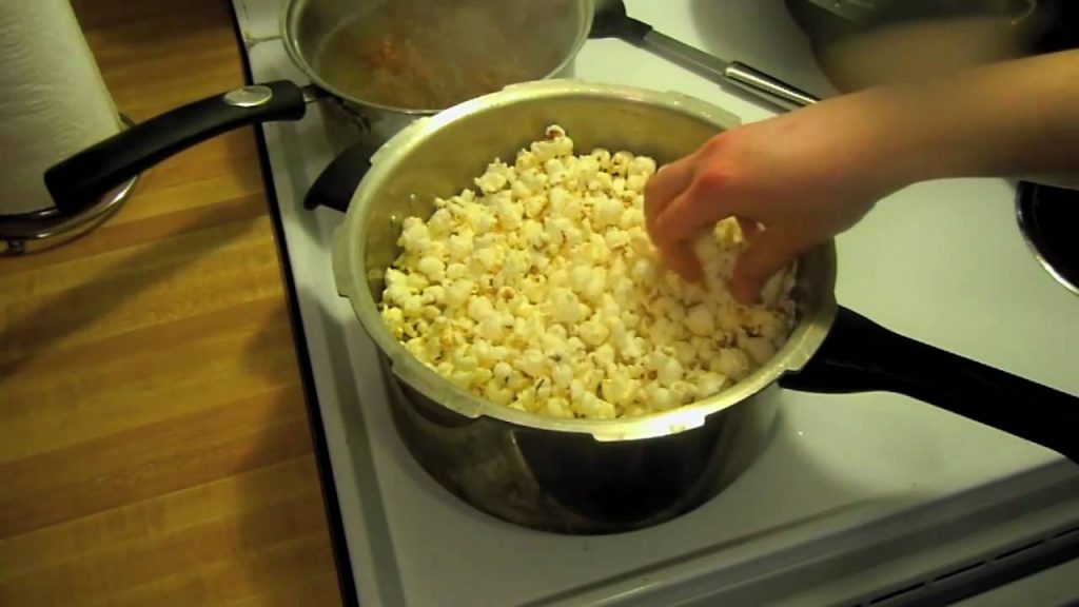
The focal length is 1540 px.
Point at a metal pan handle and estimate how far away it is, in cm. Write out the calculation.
Position in the image: (169, 140)
Edge pixels: (50, 188), (298, 86)
Apparent size = √((298 - 50)² + (188 - 86)²) = 268 px
Actual size ≈ 14.3 cm
Distance = focal length · actual size / apparent size = 1540 · 14.3 / 268 = 82.2 cm
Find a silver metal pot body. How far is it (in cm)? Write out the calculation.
Position in the image: (536, 443)
Edge pixels: (450, 111), (658, 521)
Apparent size = √((658 - 450)² + (521 - 111)²) = 460 px
Actual size ≈ 22.2 cm
Distance = focal length · actual size / apparent size = 1540 · 22.2 / 460 = 74.3 cm
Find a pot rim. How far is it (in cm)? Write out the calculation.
Position in the image: (488, 408)
Edge pixels: (346, 218), (816, 348)
Apparent size = √((816 - 346)² + (348 - 218)²) = 488 px
Actual size ≈ 22.9 cm
Distance = focal length · actual size / apparent size = 1540 · 22.9 / 488 = 72.3 cm
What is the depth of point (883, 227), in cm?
87.4
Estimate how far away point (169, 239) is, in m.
0.885
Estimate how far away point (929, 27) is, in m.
0.869
